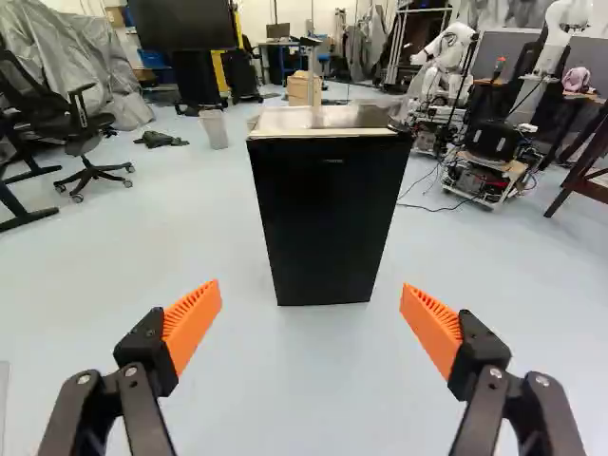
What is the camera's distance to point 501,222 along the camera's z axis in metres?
1.605

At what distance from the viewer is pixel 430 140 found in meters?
2.370

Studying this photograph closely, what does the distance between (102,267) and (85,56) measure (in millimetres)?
3141

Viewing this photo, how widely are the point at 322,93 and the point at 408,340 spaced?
6.114m

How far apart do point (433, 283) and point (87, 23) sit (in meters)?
4.435

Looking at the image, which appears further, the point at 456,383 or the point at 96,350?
the point at 96,350

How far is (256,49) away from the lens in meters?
6.273

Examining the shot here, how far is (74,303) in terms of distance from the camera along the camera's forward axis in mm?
1104

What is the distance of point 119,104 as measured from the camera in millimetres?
3304

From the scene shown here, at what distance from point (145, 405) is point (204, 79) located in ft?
16.232

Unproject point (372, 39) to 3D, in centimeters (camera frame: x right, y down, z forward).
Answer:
(170.8, -585.6, 652.5)

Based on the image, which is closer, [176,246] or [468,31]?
[176,246]

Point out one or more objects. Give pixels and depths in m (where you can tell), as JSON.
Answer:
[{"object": "pale bin", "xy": [213, 129], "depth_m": 2.598}, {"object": "black fridge", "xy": [328, 218], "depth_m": 0.771}, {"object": "pale blue floor", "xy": [285, 379], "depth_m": 0.857}, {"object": "wooden box", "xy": [303, 89]}, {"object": "black office chair", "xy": [85, 143], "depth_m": 1.714}]

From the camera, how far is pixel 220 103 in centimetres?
417.8

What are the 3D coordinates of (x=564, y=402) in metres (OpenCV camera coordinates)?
(0.103, 0.068, 0.088)

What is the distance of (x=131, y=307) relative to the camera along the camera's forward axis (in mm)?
1094

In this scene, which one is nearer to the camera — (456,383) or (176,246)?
(456,383)

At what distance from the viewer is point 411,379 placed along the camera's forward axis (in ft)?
2.805
